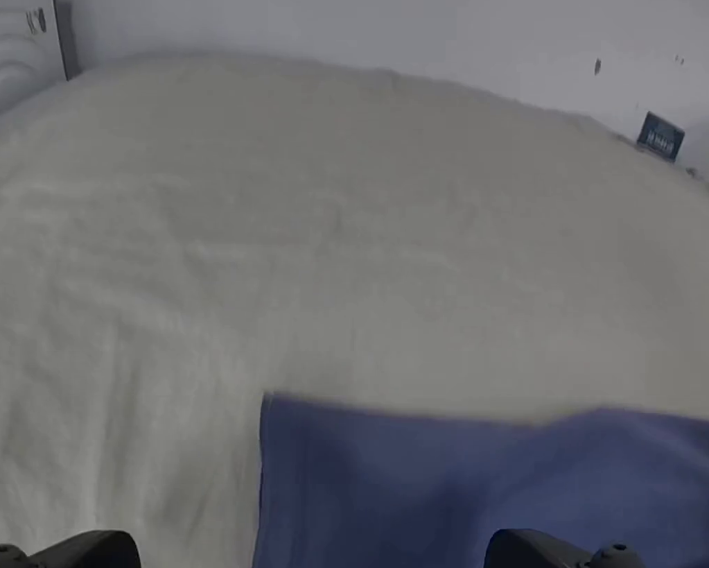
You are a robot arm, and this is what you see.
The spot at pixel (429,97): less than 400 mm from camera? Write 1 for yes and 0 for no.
0
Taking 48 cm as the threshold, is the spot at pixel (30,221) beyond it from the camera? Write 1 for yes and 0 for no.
0
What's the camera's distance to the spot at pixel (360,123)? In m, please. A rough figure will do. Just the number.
0.53
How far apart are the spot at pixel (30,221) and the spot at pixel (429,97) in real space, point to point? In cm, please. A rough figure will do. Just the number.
71
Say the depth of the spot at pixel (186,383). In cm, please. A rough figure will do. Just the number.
20
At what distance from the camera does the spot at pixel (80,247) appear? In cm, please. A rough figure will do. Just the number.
28
